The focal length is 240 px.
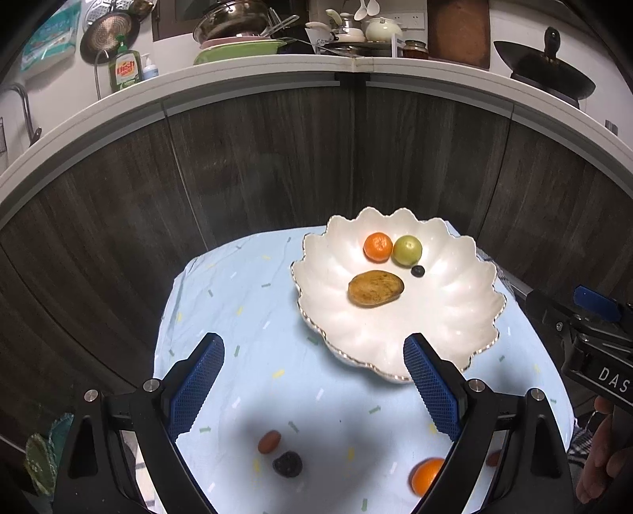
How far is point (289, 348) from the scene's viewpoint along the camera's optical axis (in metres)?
0.292

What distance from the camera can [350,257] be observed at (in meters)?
0.383

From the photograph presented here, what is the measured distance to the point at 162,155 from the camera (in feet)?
1.052

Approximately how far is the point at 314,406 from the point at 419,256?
0.266 metres

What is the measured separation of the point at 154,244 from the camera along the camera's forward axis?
39.3 cm

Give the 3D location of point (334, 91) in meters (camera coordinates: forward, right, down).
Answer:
(0.466, 0.051, -0.420)

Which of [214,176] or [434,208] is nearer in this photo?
[214,176]

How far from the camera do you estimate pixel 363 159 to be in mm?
603

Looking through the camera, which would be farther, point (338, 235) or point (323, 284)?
point (338, 235)

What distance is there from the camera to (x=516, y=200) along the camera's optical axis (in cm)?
33.4

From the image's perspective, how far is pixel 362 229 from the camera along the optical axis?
38.8 centimetres

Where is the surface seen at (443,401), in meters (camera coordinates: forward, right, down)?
(0.067, 0.045, 0.046)

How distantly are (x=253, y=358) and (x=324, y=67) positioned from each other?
56.3 cm

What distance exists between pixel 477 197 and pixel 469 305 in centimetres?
25.7

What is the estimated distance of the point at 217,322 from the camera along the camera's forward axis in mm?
320

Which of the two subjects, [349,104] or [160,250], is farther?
[349,104]

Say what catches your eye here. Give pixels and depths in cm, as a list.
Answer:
- blueberry (417, 271): 35.4 cm
- reddish date (269, 442): 19.8 cm
- brown kiwi (375, 293): 30.5 cm
- dark berry (288, 465): 17.5 cm
- countertop (253, 71): 31.6 cm
- white scalloped bowl (455, 316): 29.6 cm

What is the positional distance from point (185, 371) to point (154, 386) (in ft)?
0.046
